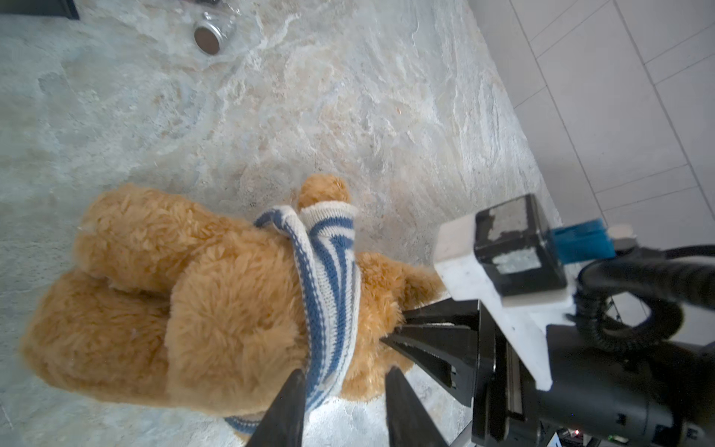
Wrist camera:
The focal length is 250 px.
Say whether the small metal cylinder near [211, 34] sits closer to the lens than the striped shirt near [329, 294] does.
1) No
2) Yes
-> 1
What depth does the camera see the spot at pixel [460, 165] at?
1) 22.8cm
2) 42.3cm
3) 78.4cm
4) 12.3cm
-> 2
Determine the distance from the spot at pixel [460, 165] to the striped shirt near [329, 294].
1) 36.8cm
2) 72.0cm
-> 1
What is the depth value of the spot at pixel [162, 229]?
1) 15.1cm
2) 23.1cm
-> 1
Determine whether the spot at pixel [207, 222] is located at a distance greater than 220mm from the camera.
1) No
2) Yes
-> 1
